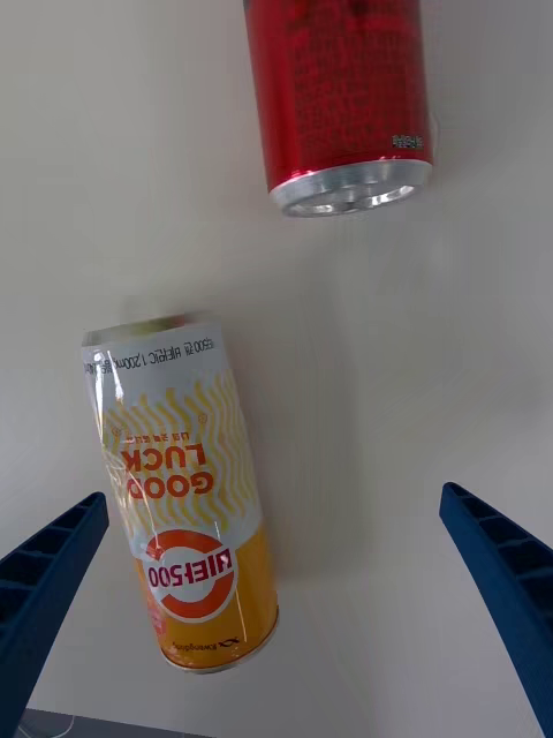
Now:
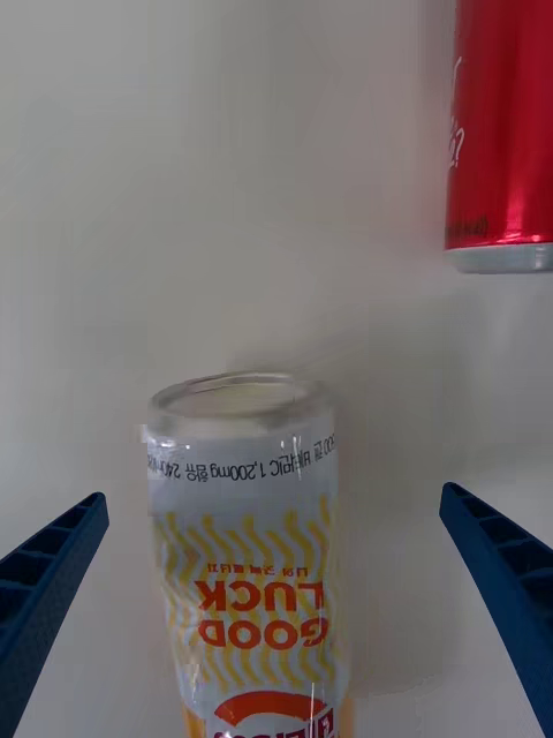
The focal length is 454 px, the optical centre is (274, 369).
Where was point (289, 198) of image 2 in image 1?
[185, 184]
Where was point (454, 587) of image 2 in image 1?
[357, 479]
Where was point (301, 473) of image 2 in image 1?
[174, 362]
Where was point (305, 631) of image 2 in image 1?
[194, 482]
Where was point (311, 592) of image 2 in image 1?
[194, 451]
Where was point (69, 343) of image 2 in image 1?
[55, 311]
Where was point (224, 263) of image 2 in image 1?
[148, 238]
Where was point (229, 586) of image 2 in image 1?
[143, 453]
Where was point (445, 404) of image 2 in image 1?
[321, 324]
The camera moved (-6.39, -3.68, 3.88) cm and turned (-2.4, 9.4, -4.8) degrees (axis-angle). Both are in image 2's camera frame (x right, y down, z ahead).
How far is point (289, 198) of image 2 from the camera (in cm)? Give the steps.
Same point in image 1: (185, 184)
Lens distortion: small
With the camera's turn undone = (185, 184) rotated by (2.4, -9.4, 4.8) degrees = (120, 142)
Disparity in x = 120 − 289 = -169 px
Pixels from centre = 120 − 274 = -154 px
Depth = (focal length × move right − pixels from centre × move ahead) / disparity = (454 × (-6.39) − (-154) × 3.88) / (-169) = (-2901.06 − (-597.52)) / (-169) = -2303.54 / (-169) = 13.6 cm
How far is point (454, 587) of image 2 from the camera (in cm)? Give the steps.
Same point in image 1: (357, 479)
Lens distortion: small
With the camera's turn undone = (357, 479) rotated by (2.4, -9.4, 4.8) degrees = (273, 461)
Disparity in x = 273 − 454 = -181 px
Pixels from centre = 273 − 274 = -1 px
Depth = (focal length × move right − pixels from centre × move ahead) / disparity = (454 × (-6.39) − (-1) × 3.88) / (-181) = (-2901.06 − (-3.88)) / (-181) = -2897.18 / (-181) = 16.0 cm
